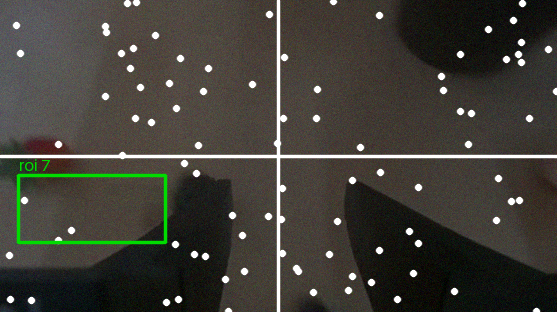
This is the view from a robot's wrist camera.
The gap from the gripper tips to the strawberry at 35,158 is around 162 mm.
